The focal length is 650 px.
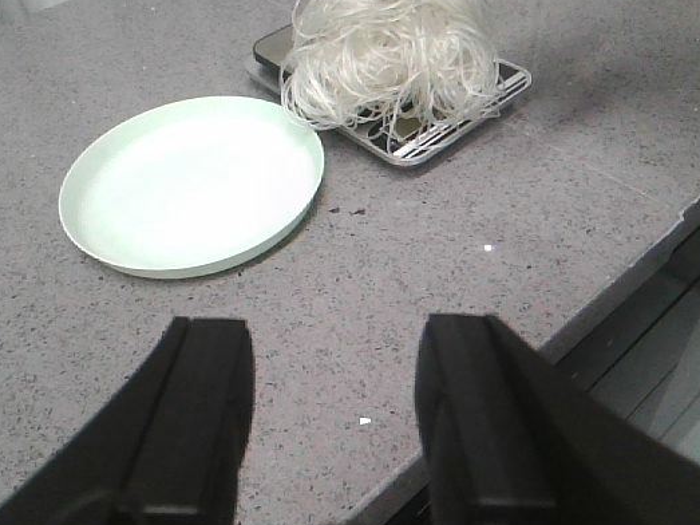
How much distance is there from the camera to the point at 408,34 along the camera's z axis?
1.423ft

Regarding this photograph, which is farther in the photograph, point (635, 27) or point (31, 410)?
point (635, 27)

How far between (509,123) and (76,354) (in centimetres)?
33.7

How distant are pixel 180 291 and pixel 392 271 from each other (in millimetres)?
131

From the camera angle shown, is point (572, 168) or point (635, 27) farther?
point (635, 27)

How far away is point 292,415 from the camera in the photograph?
341 mm

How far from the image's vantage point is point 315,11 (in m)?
0.46

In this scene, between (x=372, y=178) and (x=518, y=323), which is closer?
(x=518, y=323)

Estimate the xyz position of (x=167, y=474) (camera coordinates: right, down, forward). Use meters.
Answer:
(-0.021, 0.025, 0.079)

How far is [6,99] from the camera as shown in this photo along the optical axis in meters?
0.57

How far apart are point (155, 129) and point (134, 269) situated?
0.16m

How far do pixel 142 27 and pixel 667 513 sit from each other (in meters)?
0.68

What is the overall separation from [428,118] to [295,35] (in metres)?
0.12

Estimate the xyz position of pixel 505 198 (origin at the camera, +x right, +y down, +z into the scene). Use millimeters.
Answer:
(103, -42, 437)

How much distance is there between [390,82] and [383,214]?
0.09 meters

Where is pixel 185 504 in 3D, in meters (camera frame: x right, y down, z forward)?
(-0.018, 0.027, 0.075)

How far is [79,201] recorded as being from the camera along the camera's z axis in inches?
17.74

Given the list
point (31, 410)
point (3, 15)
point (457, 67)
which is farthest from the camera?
point (3, 15)

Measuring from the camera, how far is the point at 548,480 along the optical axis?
0.270 ft

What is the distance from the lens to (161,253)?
1.369 ft

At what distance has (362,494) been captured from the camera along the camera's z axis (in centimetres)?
31.2

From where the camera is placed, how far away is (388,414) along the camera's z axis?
33.7cm

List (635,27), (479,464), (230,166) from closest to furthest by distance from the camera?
(479,464) < (230,166) < (635,27)
